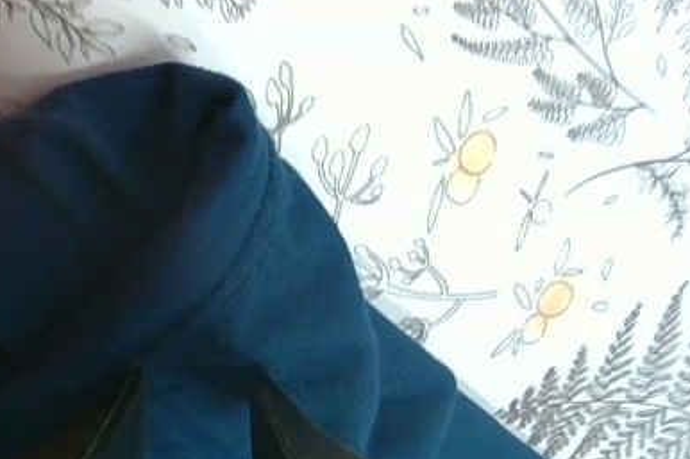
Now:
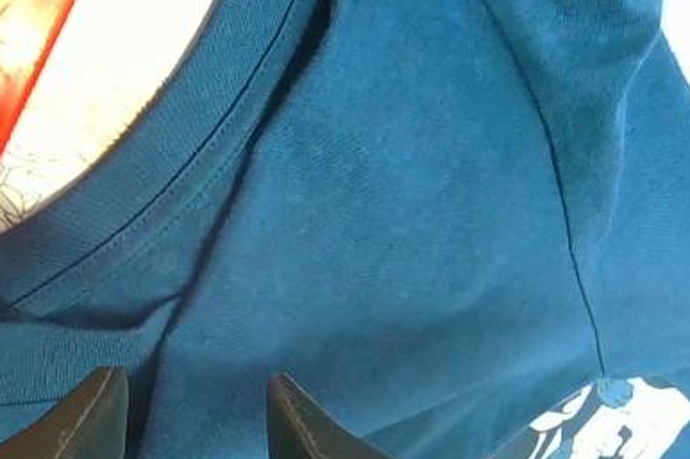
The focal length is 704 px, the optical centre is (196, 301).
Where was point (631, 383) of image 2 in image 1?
out of view
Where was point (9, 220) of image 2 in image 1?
out of view
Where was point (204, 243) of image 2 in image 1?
out of view
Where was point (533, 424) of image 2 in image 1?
out of view
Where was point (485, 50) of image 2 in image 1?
hidden
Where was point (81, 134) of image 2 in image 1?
out of view
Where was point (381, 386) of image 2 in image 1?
out of view
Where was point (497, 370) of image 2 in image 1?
out of view
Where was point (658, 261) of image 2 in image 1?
out of view
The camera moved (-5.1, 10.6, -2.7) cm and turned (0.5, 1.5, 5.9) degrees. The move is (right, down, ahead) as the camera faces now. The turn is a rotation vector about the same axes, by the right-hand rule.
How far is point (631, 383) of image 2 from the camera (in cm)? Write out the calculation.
Same point in image 1: out of view, so can't triangulate
Estimated depth ≈ 32.0 cm
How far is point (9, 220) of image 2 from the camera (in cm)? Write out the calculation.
Same point in image 1: out of view, so can't triangulate
Estimated depth ≈ 17.1 cm
